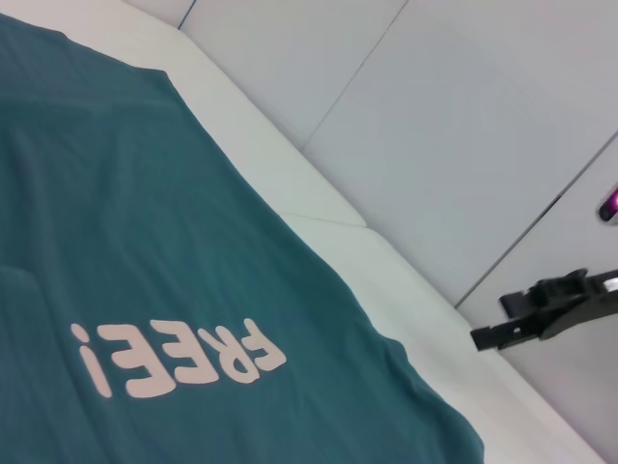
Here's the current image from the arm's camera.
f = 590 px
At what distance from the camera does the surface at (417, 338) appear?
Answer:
Roughly 66.8cm
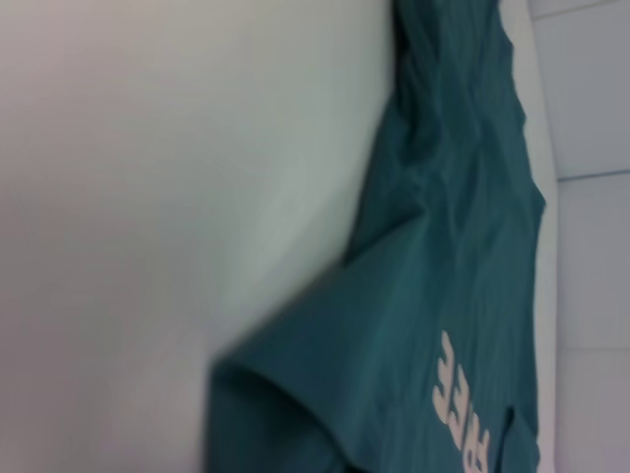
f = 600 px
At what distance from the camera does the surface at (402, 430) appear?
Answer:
Roughly 29.1cm
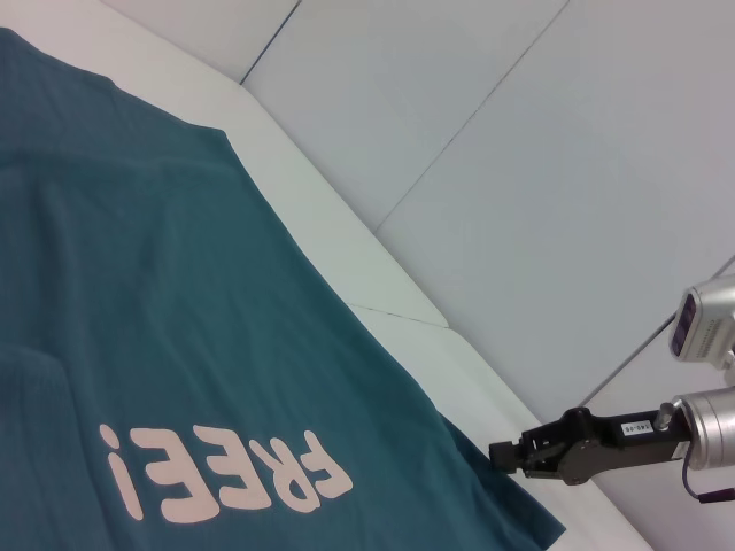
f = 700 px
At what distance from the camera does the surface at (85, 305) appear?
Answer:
Roughly 38.2cm
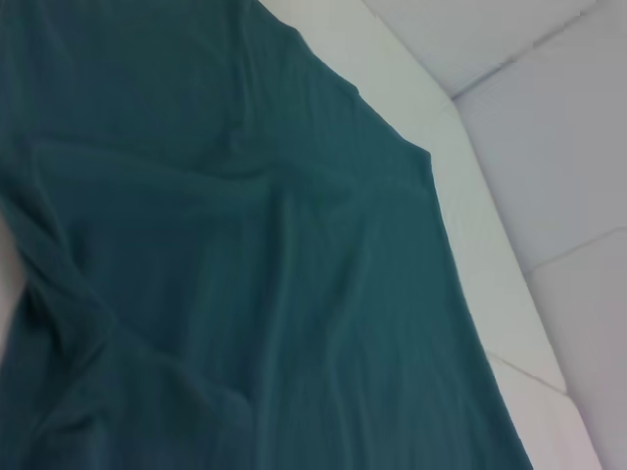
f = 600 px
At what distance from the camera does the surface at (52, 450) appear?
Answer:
Roughly 20.0cm
